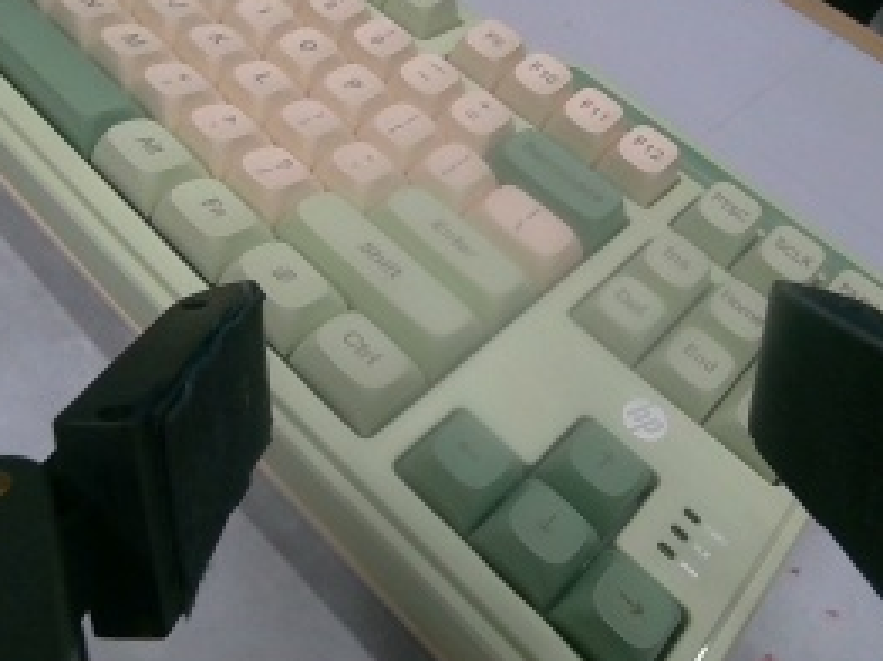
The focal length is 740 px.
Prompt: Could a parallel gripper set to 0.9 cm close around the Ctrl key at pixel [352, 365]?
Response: nope

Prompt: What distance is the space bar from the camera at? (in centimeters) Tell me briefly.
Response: It's roughly 17.1 cm from the lens.

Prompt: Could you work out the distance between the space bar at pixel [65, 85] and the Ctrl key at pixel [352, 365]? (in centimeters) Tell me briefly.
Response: Roughly 10.0 cm.

